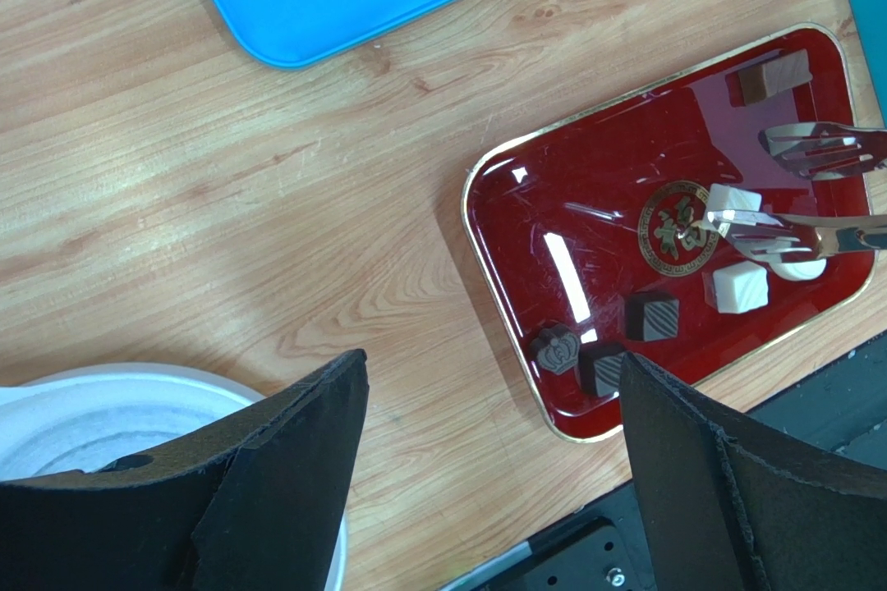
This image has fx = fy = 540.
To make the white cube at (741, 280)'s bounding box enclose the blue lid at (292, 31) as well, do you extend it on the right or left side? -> left
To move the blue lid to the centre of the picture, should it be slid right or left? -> right
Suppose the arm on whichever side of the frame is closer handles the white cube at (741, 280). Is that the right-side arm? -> yes
